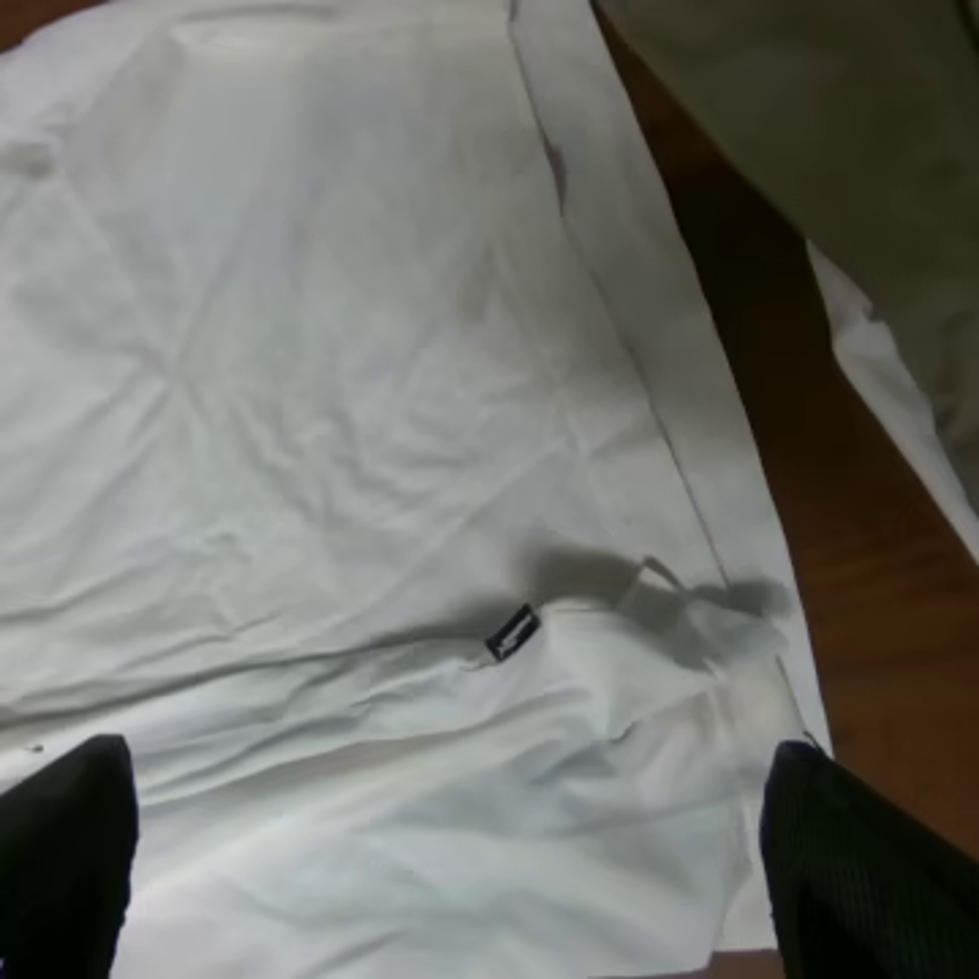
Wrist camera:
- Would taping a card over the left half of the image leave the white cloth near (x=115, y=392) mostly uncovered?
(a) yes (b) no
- b
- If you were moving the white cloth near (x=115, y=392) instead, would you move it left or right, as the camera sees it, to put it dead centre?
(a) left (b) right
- b
